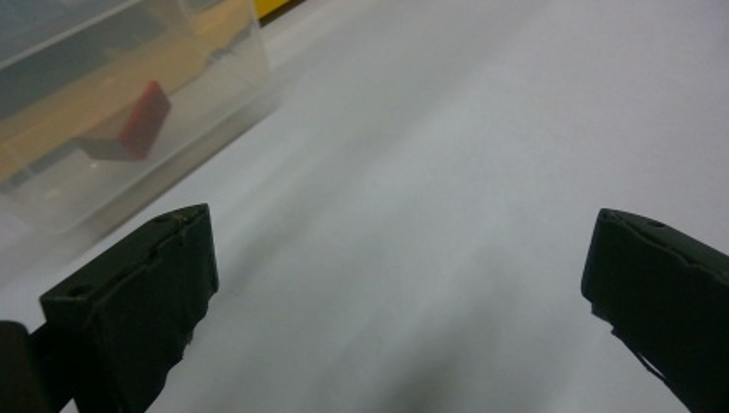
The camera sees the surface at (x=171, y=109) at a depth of 15.4 centimeters.
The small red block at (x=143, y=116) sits 14.5 centimeters from the camera.
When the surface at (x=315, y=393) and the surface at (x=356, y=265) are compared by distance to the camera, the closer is the surface at (x=315, y=393).
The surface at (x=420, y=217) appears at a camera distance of 16.9 centimeters.
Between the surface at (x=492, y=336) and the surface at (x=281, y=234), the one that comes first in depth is the surface at (x=492, y=336).
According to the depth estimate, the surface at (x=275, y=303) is 14.9 centimeters from the camera.
